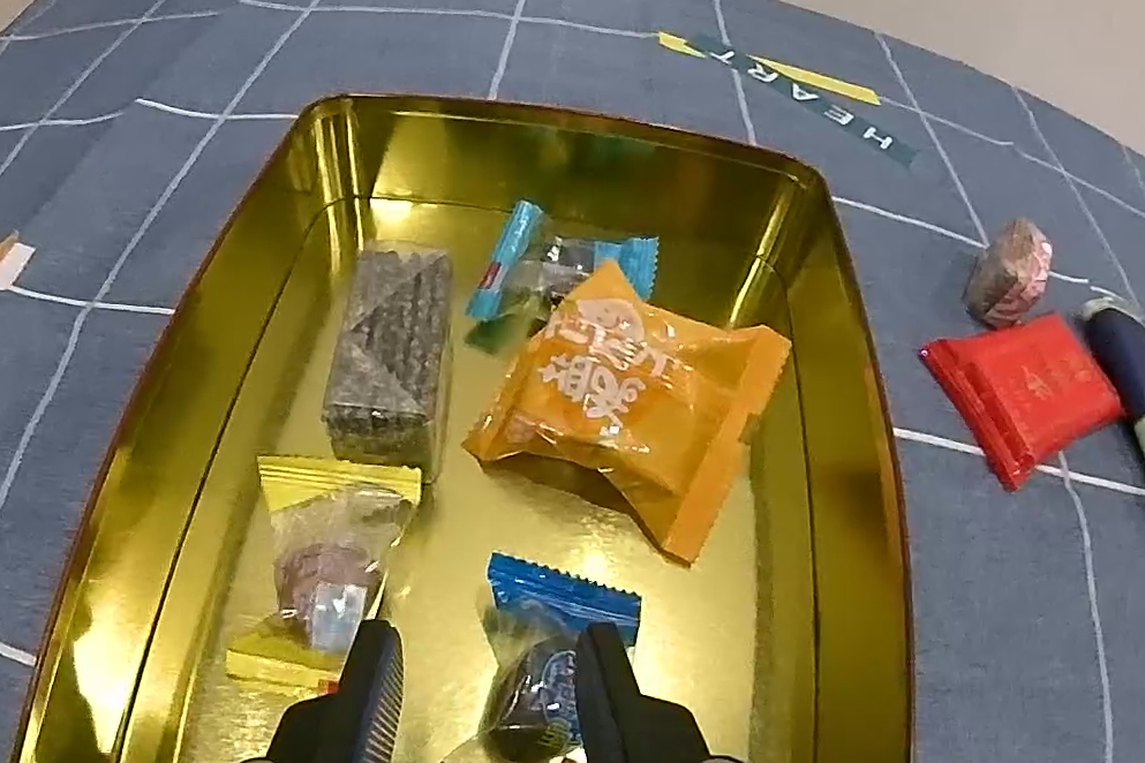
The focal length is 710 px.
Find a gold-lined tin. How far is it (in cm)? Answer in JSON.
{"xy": [852, 329], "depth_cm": 17.3}
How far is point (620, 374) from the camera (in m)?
0.176
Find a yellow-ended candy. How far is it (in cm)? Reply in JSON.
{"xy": [326, 568], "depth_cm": 15.8}
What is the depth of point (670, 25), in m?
0.351
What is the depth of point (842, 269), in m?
0.183
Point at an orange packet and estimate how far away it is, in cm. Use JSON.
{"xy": [632, 407], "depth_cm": 17.6}
